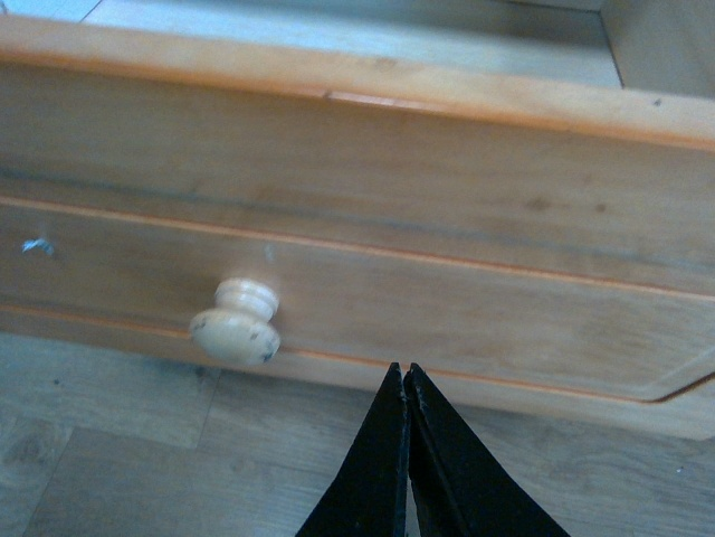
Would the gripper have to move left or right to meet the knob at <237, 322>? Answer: Left.
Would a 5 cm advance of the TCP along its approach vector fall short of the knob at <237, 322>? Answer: No.
